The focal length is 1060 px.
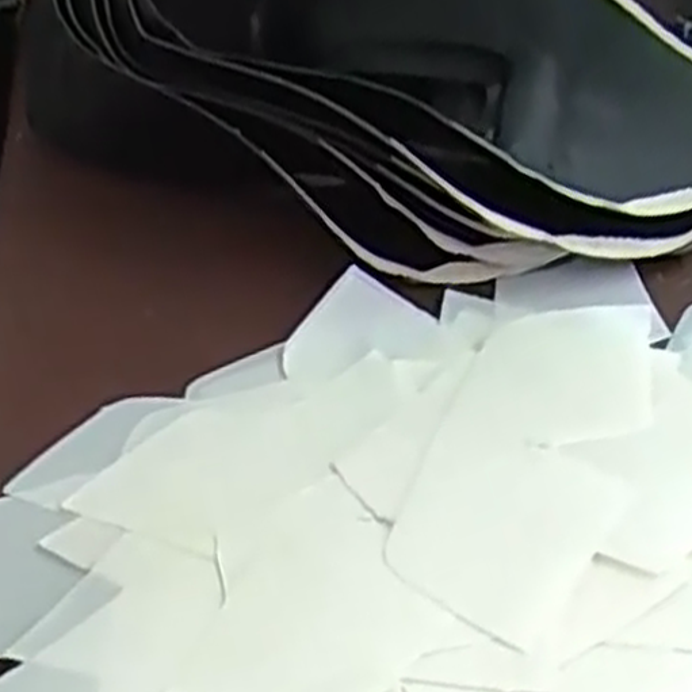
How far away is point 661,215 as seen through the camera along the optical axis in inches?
14.91

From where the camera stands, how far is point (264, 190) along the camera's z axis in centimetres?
42.3

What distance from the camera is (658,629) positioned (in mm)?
248

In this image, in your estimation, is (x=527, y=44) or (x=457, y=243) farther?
(x=527, y=44)

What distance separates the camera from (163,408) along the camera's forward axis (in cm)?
34.8

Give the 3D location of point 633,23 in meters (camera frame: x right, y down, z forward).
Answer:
(0.118, -0.132, 0.441)

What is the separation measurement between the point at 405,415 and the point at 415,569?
0.065m

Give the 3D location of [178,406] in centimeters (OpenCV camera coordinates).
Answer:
(-5.4, 2.0, 34.8)

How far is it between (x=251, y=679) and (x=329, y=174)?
23.4 centimetres

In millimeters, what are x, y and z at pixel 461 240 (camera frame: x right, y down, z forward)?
(42, -38, 390)

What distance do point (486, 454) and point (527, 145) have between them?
0.473ft

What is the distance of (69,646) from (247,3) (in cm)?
30.6

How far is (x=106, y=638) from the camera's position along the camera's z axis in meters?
0.268

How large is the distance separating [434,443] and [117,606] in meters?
0.101

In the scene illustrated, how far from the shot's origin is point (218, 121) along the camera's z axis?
0.381 m

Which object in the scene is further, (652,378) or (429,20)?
(429,20)

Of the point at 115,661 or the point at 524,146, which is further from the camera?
the point at 524,146

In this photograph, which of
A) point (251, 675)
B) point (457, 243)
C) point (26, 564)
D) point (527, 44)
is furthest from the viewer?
point (527, 44)

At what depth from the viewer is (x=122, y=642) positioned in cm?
26.6

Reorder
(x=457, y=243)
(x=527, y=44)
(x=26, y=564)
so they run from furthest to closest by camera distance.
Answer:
(x=527, y=44) > (x=457, y=243) > (x=26, y=564)

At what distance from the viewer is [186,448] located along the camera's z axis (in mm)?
330

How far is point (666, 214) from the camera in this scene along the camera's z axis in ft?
1.246

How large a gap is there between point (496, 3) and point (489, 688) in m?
0.312
